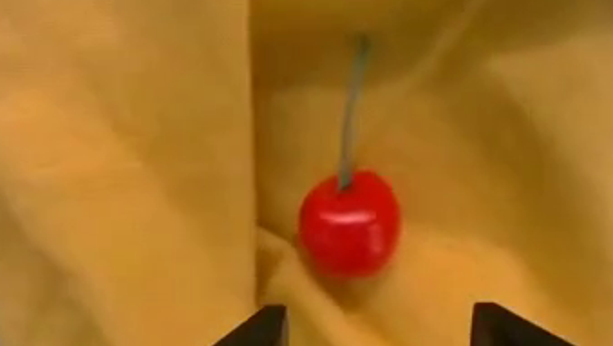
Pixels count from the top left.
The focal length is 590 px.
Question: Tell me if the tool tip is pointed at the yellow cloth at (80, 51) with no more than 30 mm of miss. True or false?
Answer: false

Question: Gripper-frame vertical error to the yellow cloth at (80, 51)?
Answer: up 1.9 in

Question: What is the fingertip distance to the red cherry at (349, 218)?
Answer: 1.3 in

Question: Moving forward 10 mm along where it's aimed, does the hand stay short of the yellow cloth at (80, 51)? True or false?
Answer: true

